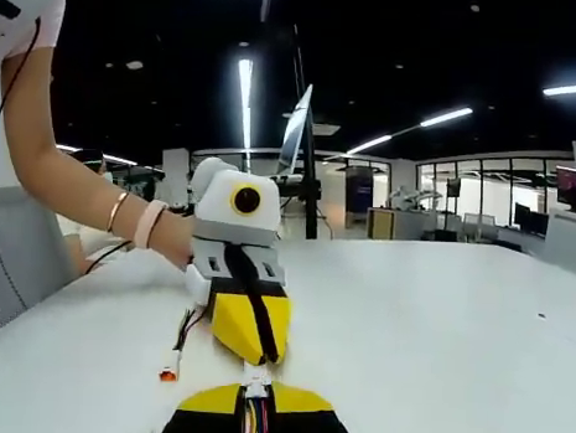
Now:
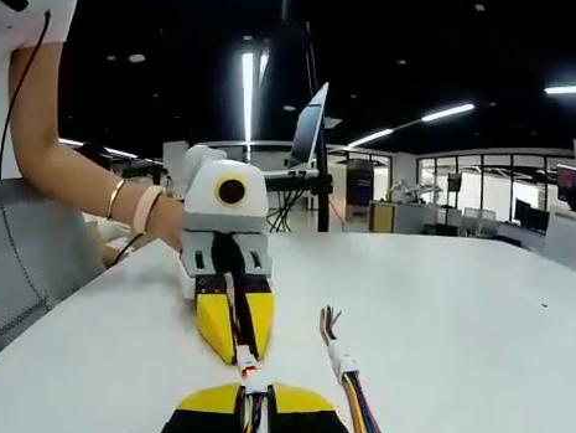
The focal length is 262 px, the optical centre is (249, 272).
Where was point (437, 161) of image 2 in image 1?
[437, 167]
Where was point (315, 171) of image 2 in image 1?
[298, 176]
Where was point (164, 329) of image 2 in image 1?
[114, 335]
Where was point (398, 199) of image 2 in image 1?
[397, 205]
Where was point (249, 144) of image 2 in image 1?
[248, 152]
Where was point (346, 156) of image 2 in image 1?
[345, 164]
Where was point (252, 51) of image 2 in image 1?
[248, 58]
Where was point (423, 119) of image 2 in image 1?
[421, 125]
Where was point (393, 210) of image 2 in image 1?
[392, 216]
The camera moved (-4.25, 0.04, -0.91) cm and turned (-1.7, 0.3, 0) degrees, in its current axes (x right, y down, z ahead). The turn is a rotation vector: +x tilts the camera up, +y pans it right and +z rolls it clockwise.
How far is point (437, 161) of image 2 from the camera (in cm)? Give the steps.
Match in image 1: (437, 167)
Lens distortion: too large to triangulate
Depth ≈ 449.8 cm
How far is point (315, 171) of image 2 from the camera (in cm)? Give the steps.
Match in image 1: (298, 176)
Lens distortion: too large to triangulate
Depth ≈ 57.1 cm
